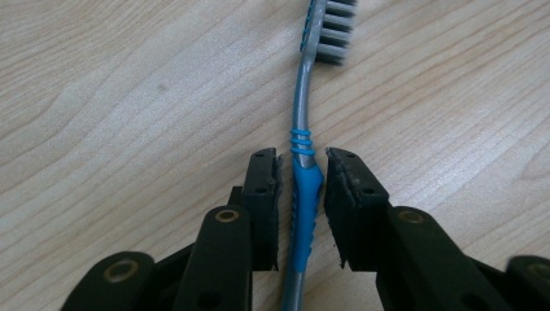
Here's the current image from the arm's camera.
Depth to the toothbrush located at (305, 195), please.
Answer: around 3.4 inches
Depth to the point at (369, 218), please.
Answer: around 2.8 inches
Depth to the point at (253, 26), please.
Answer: around 4.5 inches
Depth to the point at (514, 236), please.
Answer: around 4.4 inches
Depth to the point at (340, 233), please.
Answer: around 3.2 inches
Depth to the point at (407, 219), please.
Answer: around 2.7 inches
